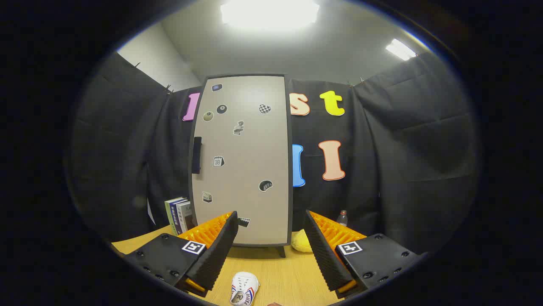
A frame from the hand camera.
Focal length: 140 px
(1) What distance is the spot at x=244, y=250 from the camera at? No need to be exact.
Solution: approx. 49 cm
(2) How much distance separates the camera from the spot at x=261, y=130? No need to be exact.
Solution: approx. 47 cm
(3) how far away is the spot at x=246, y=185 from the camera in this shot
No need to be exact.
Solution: approx. 45 cm
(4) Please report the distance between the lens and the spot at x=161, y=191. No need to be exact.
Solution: approx. 81 cm
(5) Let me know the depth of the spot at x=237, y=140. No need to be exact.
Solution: approx. 46 cm
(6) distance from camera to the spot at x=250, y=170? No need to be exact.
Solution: approx. 46 cm
